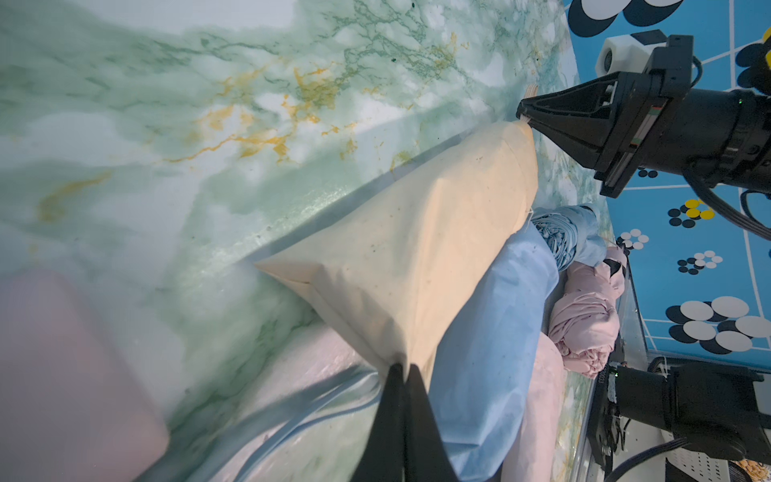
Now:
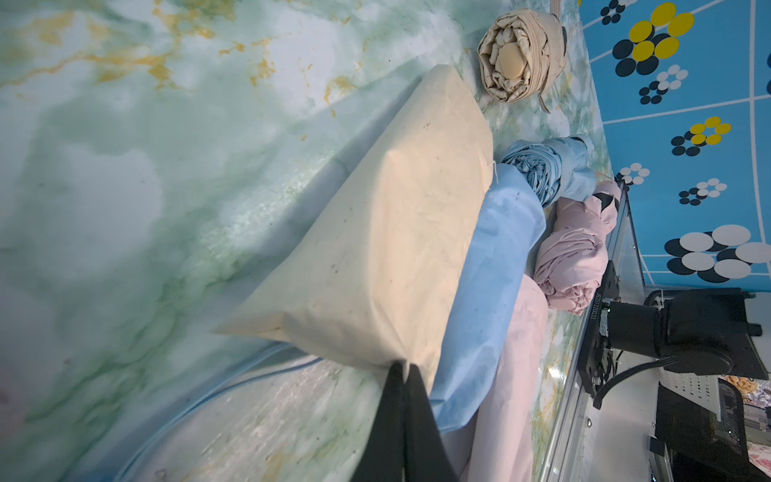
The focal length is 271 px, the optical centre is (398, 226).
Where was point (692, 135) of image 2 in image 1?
[687, 209]
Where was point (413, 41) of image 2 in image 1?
[456, 122]
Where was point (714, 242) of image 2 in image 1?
[714, 313]
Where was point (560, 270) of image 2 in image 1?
[574, 332]
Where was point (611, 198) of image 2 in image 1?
[619, 265]
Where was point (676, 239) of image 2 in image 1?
[676, 306]
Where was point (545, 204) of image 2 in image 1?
[562, 267]
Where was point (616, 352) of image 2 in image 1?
[623, 420]
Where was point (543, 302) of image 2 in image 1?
[559, 363]
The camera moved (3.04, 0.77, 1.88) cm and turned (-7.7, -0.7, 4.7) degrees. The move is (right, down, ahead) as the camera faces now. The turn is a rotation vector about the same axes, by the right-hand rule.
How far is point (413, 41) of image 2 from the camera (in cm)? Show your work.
Same point in image 1: (456, 122)
Lens distortion: small, but non-square pixels can throw off triangulation
Estimated depth ≈ 17.8 cm
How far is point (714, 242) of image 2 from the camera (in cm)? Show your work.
Same point in image 1: (714, 313)
Lens distortion: small
With the camera's turn undone = (714, 313) rotated by (7.7, 0.7, -4.7) degrees = (718, 250)
Shift in y = 250 - 242 = 8 px, too small to triangulate
Estimated depth ≈ 54.6 cm
